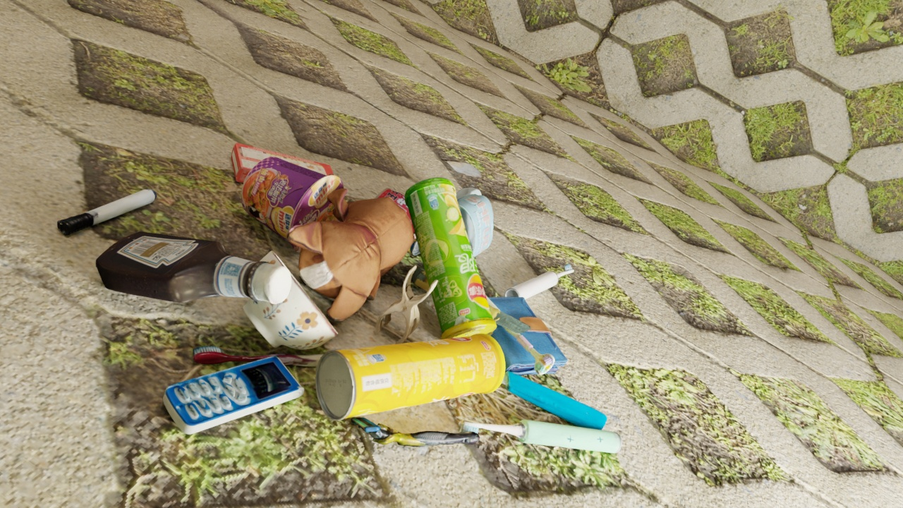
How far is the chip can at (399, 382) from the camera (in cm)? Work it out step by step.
Edges: (316, 388), (504, 357)
Real span across the line of sight ≈ 20.7 cm
Apparent span = √((504 − 316)² + (388 − 357)²) = 191 px
Focal length ≈ 650 px
Depth = focal length × real span / apparent span = 650 × 20.7 / 191 = 70.4 cm
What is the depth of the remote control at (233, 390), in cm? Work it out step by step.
Edges: (169, 414), (289, 372)
Real span across the line of sight ≈ 11.9 cm
Apparent span = √((289 − 169)² + (414 − 372)²) = 127 px
Depth = focal length × real span / apparent span = 650 × 11.9 / 127 = 60.9 cm
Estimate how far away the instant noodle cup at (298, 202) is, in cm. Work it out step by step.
Edges: (242, 187), (343, 187)
Real span across the line of sight ≈ 13.2 cm
Apparent span = 343 − 242 = 101 px
Depth = focal length × real span / apparent span = 650 × 13.2 / 101 = 85.0 cm
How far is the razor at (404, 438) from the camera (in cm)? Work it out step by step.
Edges: (352, 422), (479, 439)
Real span across the line of sight ≈ 13.2 cm
Apparent span = √((479 − 352)² + (439 − 422)²) = 128 px
Depth = focal length × real span / apparent span = 650 × 13.2 / 128 = 67.0 cm
